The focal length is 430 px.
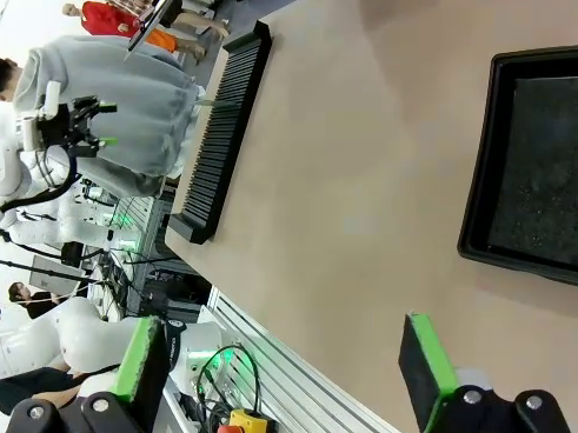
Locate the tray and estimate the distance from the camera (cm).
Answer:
(480, 174), 34.2 cm

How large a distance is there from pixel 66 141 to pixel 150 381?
0.836 metres

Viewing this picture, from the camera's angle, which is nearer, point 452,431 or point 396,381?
point 452,431

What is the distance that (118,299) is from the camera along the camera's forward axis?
2.031 m

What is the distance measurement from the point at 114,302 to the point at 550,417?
227.4 centimetres

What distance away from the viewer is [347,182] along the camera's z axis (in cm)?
53.7

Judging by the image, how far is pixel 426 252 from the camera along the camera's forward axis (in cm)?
40.6

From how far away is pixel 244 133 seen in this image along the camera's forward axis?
842 millimetres

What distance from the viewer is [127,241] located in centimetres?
200.8

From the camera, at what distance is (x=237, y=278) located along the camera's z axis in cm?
72.6

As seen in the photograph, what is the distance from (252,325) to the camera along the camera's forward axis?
944 millimetres

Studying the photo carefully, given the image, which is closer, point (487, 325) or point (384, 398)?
point (487, 325)

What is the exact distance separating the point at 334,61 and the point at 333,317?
38.2cm

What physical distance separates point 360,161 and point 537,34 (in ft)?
0.868

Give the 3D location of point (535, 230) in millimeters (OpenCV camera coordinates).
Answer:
(201, 12, 306)

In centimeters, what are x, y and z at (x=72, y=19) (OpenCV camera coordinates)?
(-242.9, -222.2, 397.7)

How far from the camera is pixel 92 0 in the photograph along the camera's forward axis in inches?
156.90
